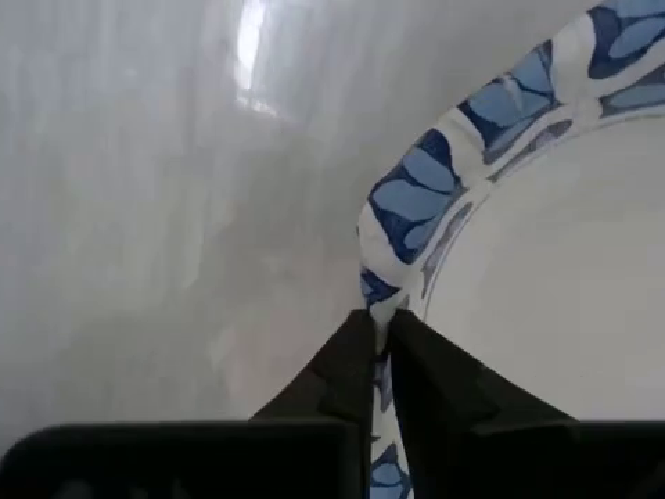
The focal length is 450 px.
the surface at (53, 277) depth (from camera) (inches): 6.0
the surface at (437, 363) depth (from camera) (inches): 3.0
the surface at (276, 183) depth (from camera) (inches): 5.3
the surface at (331, 341) depth (from camera) (inches): 3.4
the surface at (263, 384) depth (from camera) (inches): 6.2
the surface at (11, 136) depth (from camera) (inches): 5.5
the surface at (517, 39) z-depth (inches): 4.6
distance between the surface at (517, 39) and the surface at (263, 384) (inches): 5.2
